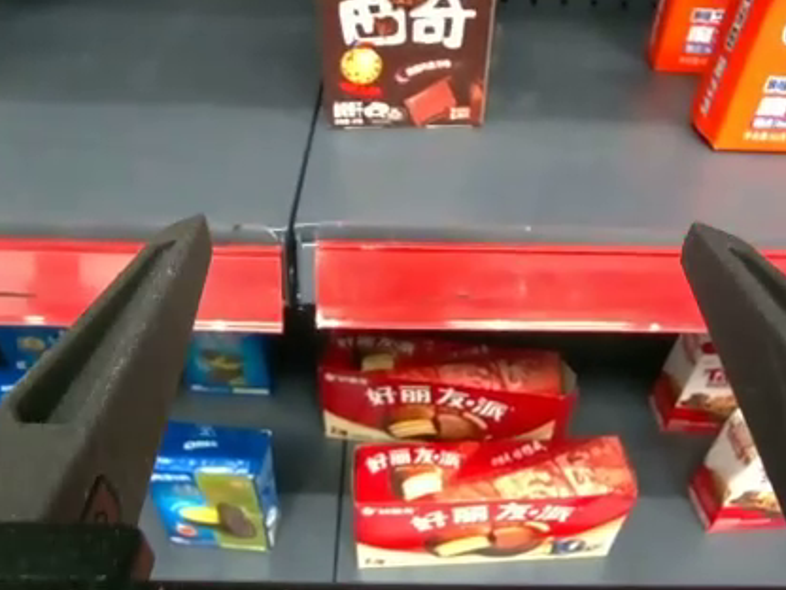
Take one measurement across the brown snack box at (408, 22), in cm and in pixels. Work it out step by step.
True size ≈ 7.9 cm
Endpoints: (324, 22), (492, 22)
Apparent size = 492 - 324 = 168 px
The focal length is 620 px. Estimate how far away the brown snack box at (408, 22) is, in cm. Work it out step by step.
Distance = focal length · true size / apparent size = 620 · 7.9 / 168 = 29.2 cm
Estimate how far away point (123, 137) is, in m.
0.311
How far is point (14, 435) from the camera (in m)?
0.073
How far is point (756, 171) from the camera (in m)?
0.306
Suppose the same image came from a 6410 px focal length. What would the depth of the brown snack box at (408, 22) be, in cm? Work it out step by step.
Distance = focal length · true size / apparent size = 6410 · 7.9 / 168 = 301.4 cm
